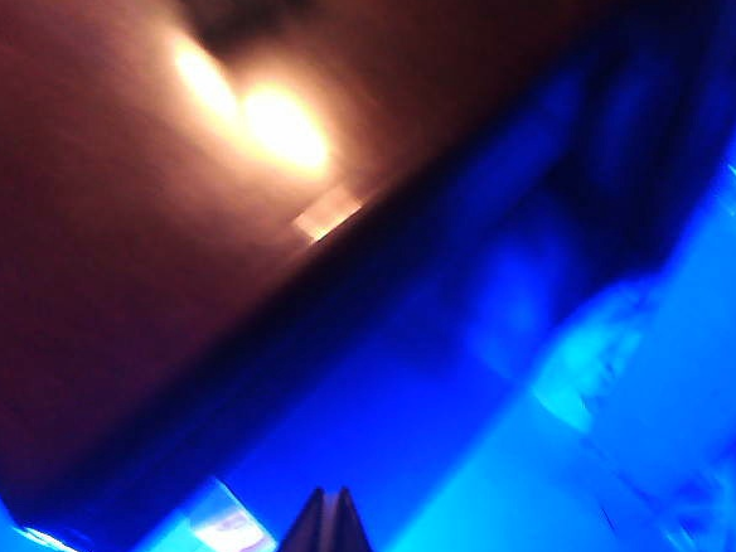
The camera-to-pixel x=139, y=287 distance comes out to 19.5 cm.
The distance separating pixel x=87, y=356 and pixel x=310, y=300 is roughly 7.1 cm.
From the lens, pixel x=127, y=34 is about 28.9 cm away.
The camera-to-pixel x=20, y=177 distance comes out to 23.3 cm.
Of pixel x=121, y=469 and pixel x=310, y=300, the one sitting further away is pixel x=310, y=300.
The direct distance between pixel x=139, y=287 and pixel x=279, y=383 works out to 5.8 cm.
